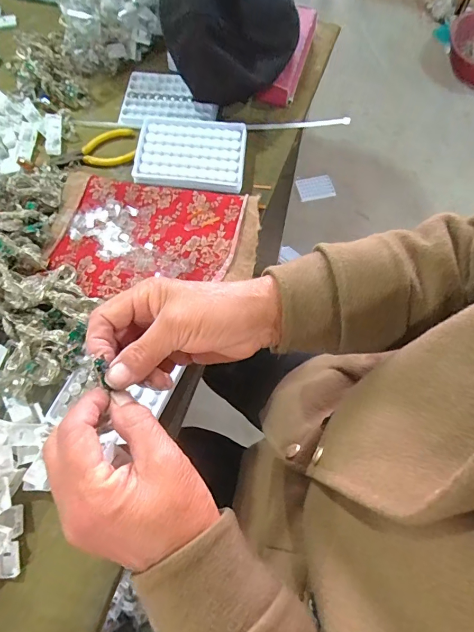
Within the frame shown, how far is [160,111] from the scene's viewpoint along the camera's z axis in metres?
0.516

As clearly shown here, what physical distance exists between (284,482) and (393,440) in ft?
0.603

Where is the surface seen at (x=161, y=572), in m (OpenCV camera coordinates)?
(-0.040, 0.134, 0.203)

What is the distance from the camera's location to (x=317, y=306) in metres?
0.280

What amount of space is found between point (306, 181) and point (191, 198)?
0.988 meters

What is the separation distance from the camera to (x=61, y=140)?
0.502 meters

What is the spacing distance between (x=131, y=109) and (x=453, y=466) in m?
0.533

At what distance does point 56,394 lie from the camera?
38.8 centimetres

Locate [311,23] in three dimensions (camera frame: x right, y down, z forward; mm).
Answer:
(104, -409, 545)

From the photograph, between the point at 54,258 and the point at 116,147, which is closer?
the point at 54,258

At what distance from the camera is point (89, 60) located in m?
0.545

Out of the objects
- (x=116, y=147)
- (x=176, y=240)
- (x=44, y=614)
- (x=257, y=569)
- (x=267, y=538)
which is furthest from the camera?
(x=116, y=147)

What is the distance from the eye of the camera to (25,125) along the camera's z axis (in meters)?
0.505

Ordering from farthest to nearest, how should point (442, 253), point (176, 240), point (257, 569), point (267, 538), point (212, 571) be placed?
point (176, 240)
point (267, 538)
point (442, 253)
point (257, 569)
point (212, 571)

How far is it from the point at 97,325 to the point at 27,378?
15.7 cm

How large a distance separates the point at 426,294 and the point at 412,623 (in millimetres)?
203

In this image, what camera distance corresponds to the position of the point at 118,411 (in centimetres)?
24.2

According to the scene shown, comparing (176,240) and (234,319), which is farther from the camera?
(176,240)

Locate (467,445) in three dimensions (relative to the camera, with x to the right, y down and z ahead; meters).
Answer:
(0.115, 0.065, 0.195)

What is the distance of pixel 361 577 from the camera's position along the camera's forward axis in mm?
216

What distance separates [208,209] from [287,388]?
0.230 meters

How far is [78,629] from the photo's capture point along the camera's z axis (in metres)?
0.321

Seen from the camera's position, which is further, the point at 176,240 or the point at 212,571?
the point at 176,240
